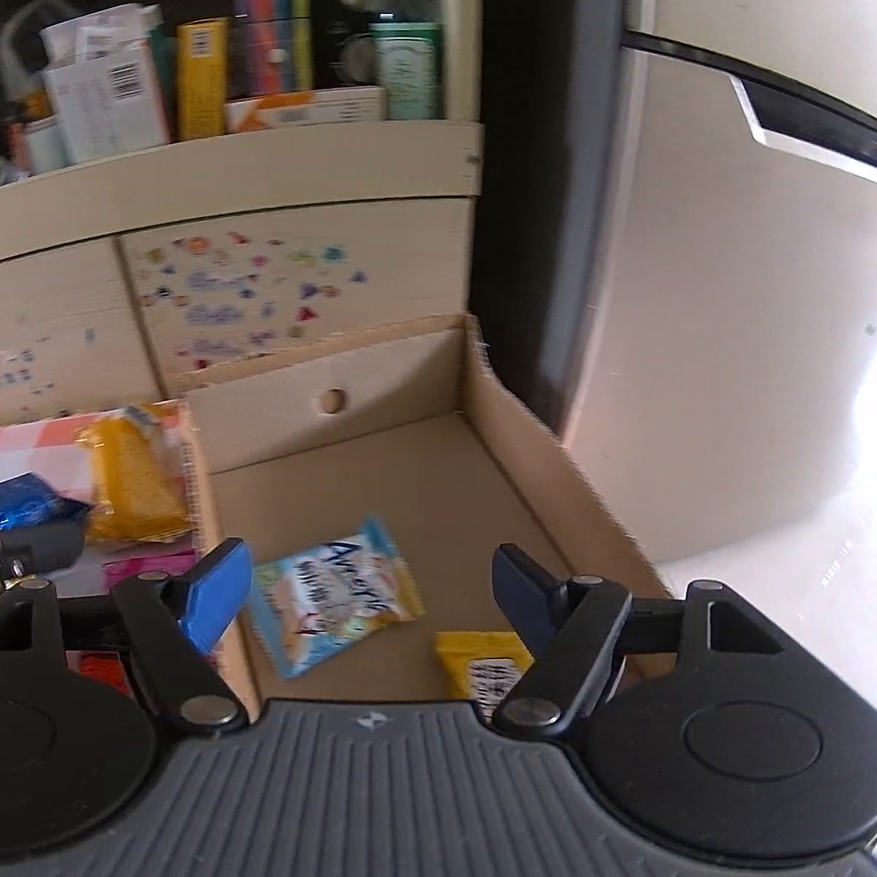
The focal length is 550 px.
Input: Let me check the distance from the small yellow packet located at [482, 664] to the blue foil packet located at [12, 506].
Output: They're about 28.3 cm apart.
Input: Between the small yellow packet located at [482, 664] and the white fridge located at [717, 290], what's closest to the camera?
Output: The small yellow packet is closest.
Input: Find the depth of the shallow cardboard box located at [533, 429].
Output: 30.9 cm or so.
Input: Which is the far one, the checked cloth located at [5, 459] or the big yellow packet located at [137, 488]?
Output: That's the checked cloth.
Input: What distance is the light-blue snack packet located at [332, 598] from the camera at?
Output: Close to 27.0 cm.
